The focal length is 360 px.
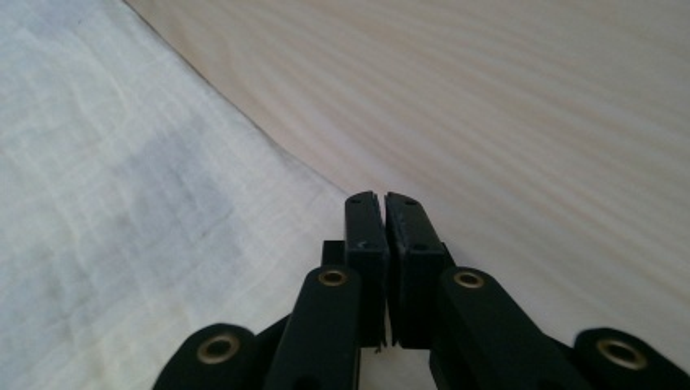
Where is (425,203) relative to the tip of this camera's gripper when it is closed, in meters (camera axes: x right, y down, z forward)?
(0.022, -0.003, 0.022)

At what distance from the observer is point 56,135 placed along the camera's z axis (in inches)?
6.10

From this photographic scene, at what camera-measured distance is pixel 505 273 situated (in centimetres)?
12.0

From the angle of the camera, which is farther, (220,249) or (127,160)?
(127,160)

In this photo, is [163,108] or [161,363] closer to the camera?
[161,363]

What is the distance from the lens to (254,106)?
0.528 ft

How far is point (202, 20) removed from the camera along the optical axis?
19.3 cm

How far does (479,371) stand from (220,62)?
0.574 ft

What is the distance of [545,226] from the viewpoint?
0.421 ft

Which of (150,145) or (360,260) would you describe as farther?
(150,145)

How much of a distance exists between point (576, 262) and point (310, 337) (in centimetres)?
10.8

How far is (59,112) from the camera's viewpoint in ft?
0.529

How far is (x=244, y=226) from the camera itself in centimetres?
13.1

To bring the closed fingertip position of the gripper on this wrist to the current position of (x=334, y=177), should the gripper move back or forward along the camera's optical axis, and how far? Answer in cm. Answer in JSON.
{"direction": "forward", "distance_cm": 2.9}

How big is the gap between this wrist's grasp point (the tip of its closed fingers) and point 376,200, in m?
0.012

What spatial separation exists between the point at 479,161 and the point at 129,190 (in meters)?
0.141

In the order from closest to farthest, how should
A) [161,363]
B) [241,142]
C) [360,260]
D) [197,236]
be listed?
[360,260] < [161,363] < [197,236] < [241,142]

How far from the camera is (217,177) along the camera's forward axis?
0.466ft

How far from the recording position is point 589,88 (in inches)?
6.41

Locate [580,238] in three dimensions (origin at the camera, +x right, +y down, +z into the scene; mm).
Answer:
(84, 16, 126)

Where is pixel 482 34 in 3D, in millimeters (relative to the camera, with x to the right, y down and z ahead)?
(72, -83, 183)

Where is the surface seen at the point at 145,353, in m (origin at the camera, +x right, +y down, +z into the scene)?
(-0.062, 0.050, 0.110)

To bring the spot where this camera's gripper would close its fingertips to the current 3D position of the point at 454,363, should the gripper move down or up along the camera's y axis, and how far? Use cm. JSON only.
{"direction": "down", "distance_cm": 2.4}

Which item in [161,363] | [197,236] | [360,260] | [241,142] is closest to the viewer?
[360,260]

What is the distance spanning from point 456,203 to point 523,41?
106mm

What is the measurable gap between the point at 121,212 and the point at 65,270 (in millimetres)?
26

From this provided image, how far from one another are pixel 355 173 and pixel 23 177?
13.6cm
